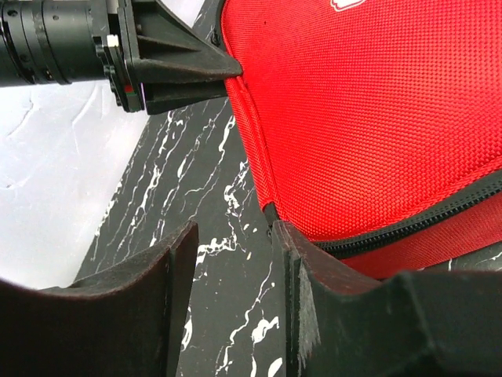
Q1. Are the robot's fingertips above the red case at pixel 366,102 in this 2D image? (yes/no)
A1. No.

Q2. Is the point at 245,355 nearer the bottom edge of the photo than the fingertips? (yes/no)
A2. Yes.

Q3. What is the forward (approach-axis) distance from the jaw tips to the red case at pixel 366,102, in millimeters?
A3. Close to 39 mm.

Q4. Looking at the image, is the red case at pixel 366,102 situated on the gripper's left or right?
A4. Right, that's it.

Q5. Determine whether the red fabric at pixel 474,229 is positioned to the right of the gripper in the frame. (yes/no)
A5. Yes

